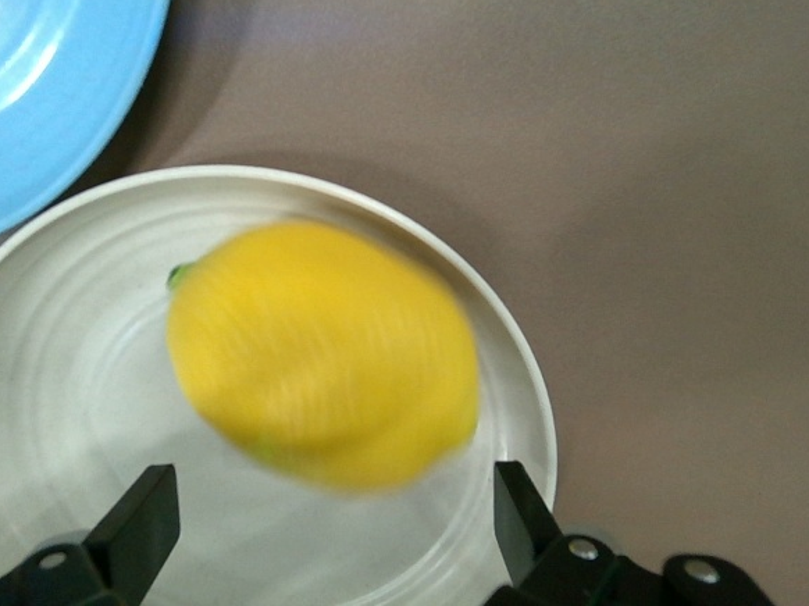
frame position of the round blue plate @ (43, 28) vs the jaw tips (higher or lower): higher
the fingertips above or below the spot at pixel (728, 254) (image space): below
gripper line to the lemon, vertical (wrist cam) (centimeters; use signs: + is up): +4.2
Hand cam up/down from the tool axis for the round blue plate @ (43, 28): up
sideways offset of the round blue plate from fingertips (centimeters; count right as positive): -8.3
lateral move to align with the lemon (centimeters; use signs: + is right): -0.3
